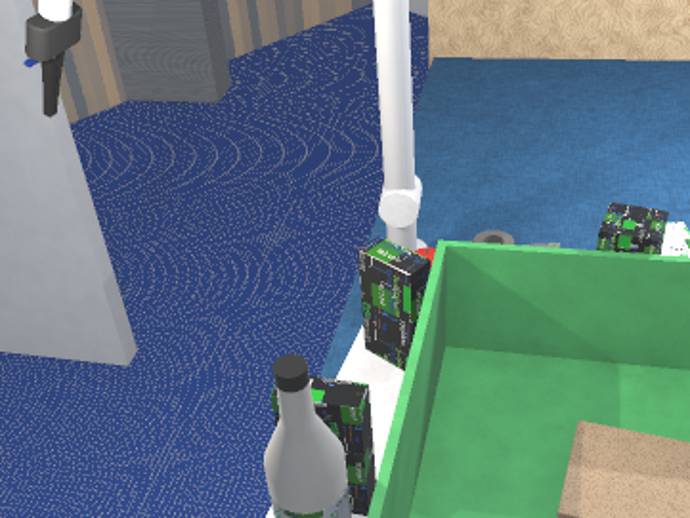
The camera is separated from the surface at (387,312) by 110 cm.
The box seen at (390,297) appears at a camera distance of 108 cm.
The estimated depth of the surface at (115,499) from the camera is 204 cm.
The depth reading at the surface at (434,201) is 148 cm.
